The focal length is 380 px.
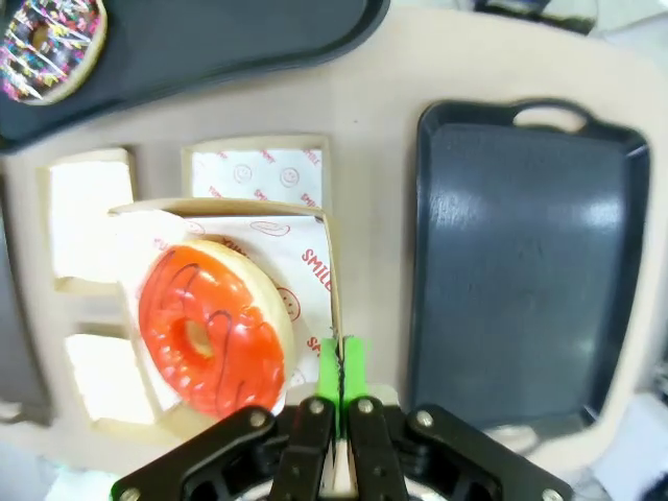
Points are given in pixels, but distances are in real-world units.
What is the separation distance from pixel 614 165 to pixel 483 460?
0.412 metres

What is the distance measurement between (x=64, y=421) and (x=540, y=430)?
67.8cm

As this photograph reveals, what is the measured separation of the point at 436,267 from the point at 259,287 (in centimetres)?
25.0

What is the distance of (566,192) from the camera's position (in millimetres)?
345

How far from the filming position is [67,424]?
0.431 metres

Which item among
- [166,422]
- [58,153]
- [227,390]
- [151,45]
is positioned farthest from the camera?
[166,422]

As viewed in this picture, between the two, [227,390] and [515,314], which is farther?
[515,314]

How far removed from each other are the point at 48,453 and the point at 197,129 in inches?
23.39

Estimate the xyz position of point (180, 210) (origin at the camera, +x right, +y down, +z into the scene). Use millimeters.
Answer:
(-69, -21, 158)

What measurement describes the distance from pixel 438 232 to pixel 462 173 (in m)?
0.061

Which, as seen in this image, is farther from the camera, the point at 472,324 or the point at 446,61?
the point at 472,324

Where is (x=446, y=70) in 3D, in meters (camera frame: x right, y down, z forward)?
(0.107, -0.180, 0.322)

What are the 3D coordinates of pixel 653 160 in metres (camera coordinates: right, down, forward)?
(0.394, -0.122, 0.336)

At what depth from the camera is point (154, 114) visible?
0.331 meters

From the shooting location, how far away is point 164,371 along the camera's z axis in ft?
0.537

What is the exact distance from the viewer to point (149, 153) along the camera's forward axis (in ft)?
1.117

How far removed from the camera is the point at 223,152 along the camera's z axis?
1.119 feet

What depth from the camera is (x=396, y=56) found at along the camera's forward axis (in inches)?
12.57

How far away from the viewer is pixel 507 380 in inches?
15.66

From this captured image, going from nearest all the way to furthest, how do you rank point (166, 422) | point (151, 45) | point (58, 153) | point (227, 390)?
point (227, 390), point (151, 45), point (58, 153), point (166, 422)

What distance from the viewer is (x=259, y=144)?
0.339 metres

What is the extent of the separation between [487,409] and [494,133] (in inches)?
12.39
